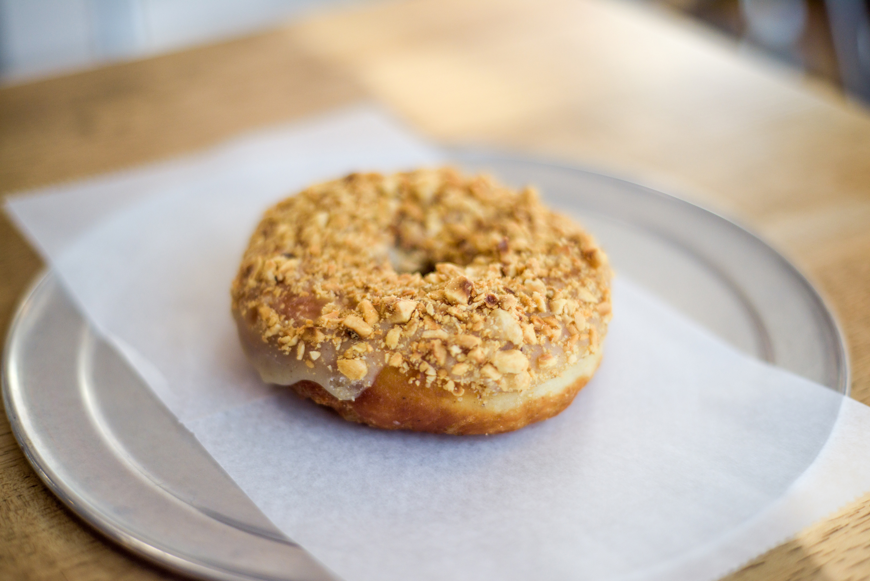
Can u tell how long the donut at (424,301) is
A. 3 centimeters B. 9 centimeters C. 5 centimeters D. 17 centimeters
B
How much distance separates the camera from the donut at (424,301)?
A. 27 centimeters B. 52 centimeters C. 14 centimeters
A
